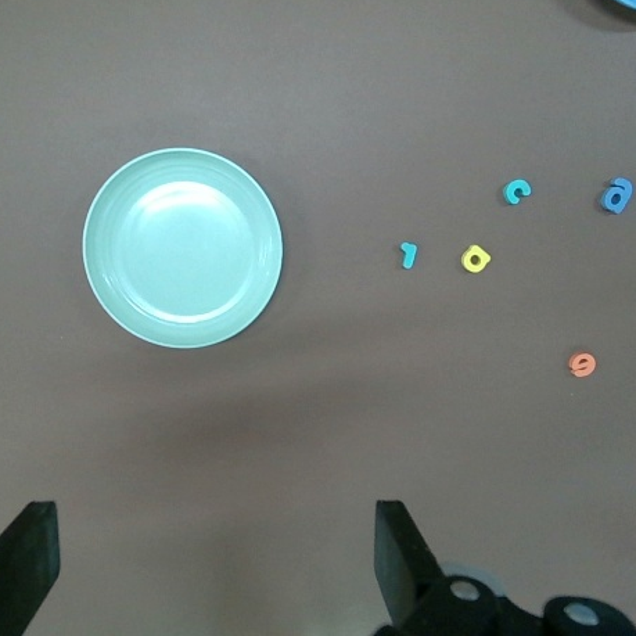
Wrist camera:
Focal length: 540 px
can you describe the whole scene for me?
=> a shiny mint-green plate sits on the left of a plain gray-brown surface, and five small letter-shaped pieces in blue, teal, yellow and orange are scattered on the right. two black gripper fingers reach in from the bottom, and a bit of something blue peeks in at the top right corner.
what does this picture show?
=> a pale green plate and a few small colorful letter-shaped pieces sit on a gray-brown surface, with dark gripper fingers at the bottom edge.
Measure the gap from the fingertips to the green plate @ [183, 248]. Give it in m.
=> ~0.409 m
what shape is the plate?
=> it's round.
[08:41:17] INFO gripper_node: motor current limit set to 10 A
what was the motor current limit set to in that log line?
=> 10 A
